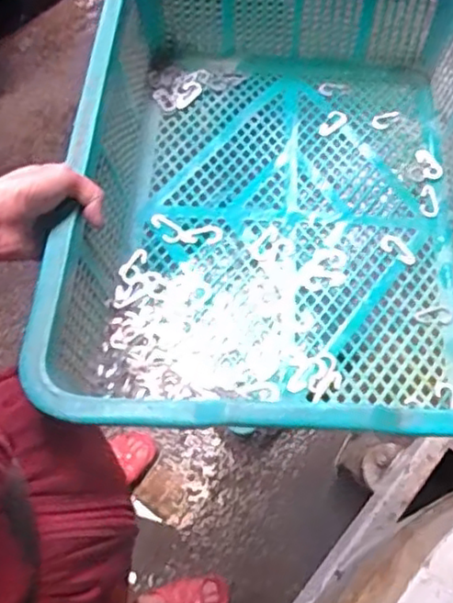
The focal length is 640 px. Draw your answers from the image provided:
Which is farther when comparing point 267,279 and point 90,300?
point 267,279

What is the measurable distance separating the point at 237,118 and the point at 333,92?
0.12 meters

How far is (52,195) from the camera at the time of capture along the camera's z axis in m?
0.48

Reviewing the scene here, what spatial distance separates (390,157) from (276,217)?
14.8 centimetres

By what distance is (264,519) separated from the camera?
1343 mm

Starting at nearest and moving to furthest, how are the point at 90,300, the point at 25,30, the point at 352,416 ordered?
1. the point at 352,416
2. the point at 90,300
3. the point at 25,30

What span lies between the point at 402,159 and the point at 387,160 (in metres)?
0.02

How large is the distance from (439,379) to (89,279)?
0.32 meters

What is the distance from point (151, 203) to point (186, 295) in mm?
110

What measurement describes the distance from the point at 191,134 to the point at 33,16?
60.87 inches

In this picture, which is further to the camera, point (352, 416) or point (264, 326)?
point (264, 326)

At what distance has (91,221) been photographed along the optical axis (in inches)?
19.96

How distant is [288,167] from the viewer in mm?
658

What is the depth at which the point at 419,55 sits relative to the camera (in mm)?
690

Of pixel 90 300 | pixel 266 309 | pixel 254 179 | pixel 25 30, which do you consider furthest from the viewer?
pixel 25 30

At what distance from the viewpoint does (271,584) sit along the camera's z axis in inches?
51.04

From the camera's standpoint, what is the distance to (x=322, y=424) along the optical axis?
0.42 m

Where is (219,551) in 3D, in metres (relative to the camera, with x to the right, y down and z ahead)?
(-0.010, 0.494, 1.324)

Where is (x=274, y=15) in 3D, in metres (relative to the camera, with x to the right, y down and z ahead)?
(0.053, -0.314, 0.673)

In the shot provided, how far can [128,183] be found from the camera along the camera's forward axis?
0.65 metres

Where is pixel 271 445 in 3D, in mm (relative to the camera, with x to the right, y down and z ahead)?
(100, 301, 1378)

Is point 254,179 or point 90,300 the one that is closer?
point 90,300

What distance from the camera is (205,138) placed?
0.68m
